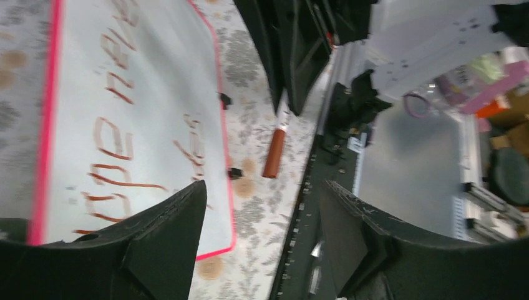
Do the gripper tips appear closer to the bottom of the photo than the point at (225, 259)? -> No.
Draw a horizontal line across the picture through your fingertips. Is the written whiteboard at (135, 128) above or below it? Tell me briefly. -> The written whiteboard at (135, 128) appears above the fingertips in the picture.
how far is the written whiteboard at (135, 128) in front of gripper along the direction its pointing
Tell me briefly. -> 115 mm forward.
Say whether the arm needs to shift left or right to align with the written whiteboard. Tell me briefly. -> Hmm, left.
